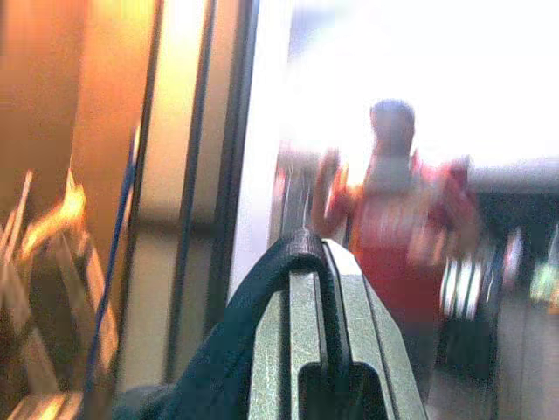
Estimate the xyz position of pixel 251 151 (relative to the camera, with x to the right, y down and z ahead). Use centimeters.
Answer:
(-10.2, -17.7, 115.1)

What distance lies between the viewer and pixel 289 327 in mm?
73

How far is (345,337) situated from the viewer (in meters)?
0.074

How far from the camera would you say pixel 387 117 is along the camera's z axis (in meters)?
1.120

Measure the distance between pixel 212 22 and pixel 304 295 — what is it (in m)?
1.136

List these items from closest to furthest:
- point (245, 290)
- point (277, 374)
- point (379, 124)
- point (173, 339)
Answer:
1. point (277, 374)
2. point (245, 290)
3. point (173, 339)
4. point (379, 124)

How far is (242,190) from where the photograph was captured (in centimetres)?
110.1

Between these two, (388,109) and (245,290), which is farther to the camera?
(388,109)

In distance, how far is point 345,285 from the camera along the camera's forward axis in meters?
0.084

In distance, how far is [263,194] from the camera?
1.202m

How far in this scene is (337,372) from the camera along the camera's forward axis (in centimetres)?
6.9

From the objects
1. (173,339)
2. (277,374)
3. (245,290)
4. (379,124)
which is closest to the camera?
(277,374)

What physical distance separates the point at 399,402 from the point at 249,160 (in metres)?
1.104

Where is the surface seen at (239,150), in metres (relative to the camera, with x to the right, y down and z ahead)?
(-0.130, -0.168, 1.075)

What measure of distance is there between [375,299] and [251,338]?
3.0 centimetres

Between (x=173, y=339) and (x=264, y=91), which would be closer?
(x=173, y=339)

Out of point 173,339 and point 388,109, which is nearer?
point 173,339

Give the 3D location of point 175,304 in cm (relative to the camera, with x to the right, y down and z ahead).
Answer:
(-27.6, 25.4, 89.7)

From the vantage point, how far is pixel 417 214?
3.549ft

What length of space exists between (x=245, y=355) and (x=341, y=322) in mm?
23

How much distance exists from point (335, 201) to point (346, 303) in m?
1.150

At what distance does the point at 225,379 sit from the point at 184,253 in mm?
883

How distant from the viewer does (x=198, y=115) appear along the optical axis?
1008 millimetres
